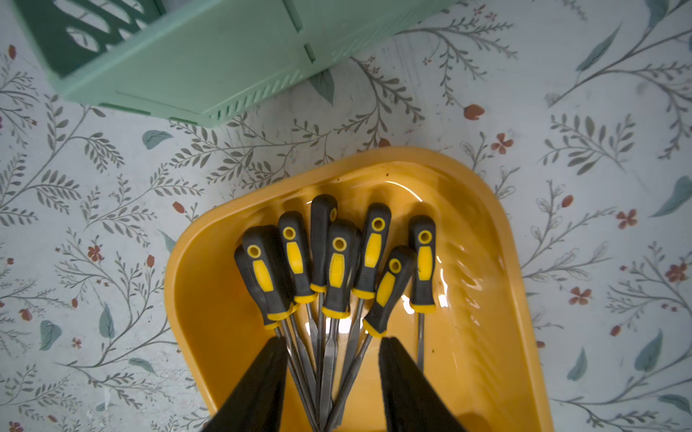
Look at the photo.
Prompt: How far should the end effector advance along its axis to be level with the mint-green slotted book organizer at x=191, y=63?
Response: Roughly 0.047 meters.

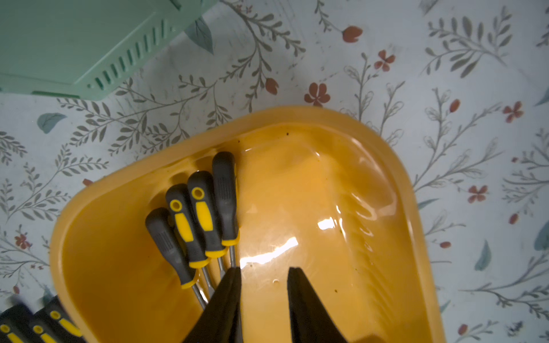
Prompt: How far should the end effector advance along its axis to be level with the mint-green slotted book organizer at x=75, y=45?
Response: Roughly 0.039 meters.

